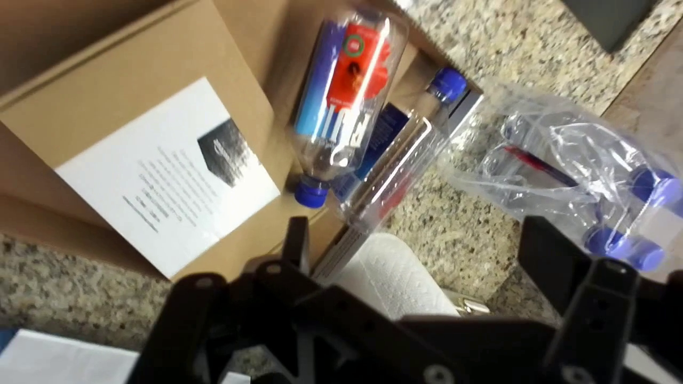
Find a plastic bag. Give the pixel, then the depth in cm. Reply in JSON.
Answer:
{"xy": [581, 149], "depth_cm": 33.9}

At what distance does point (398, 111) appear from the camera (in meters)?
0.381

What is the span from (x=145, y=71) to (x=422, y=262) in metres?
0.414

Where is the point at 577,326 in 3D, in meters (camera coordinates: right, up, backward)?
(0.051, -0.029, -0.085)

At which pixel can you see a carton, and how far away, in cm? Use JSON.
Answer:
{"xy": [70, 235], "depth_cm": 34.8}

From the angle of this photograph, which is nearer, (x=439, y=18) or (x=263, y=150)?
(x=263, y=150)

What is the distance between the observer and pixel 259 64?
0.347m

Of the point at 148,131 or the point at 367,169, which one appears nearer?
the point at 148,131

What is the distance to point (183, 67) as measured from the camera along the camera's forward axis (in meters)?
0.295

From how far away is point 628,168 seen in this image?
0.341m

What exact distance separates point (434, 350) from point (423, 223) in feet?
1.476

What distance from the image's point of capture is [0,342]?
378 mm

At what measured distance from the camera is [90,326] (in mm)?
429

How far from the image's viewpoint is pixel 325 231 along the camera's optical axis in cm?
45.3

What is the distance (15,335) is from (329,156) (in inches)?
14.35

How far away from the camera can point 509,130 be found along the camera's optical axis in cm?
47.5

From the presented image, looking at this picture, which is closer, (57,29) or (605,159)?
(57,29)

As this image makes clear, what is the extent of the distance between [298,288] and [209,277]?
2.5 centimetres

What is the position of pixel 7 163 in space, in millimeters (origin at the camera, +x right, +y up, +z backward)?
(-277, 24, -323)

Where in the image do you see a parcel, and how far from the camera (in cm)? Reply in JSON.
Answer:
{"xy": [128, 90], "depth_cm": 28.5}
